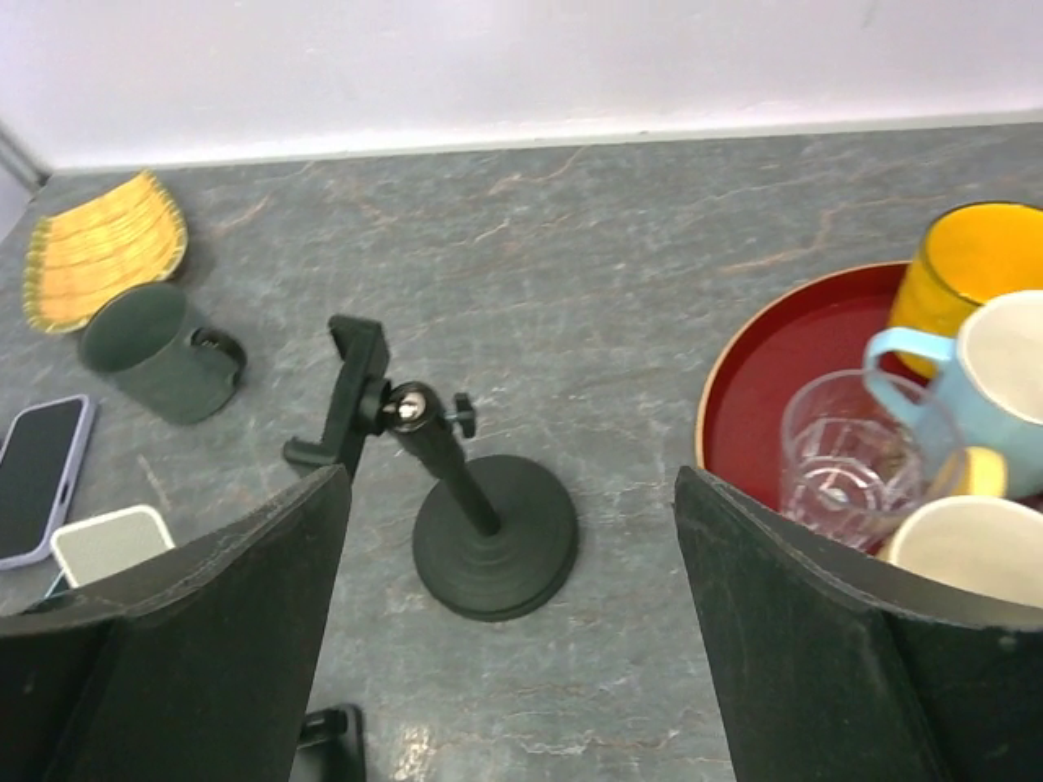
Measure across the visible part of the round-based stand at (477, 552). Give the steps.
True size ~ 10.9 cm
Endpoints: (427, 588), (566, 491)
Size in pixels = sqrt((566 - 427)**2 + (588 - 491)**2) = 169 px
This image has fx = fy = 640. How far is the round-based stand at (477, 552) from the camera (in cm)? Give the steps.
Depth = focal length * true size / size in pixels = 640 * 10.9 / 169 = 41.3 cm
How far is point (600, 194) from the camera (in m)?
0.584
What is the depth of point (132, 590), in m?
0.080
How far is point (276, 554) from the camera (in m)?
0.105
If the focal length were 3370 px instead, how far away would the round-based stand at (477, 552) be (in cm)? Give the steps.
Depth = focal length * true size / size in pixels = 3370 * 10.9 / 169 = 217.4 cm
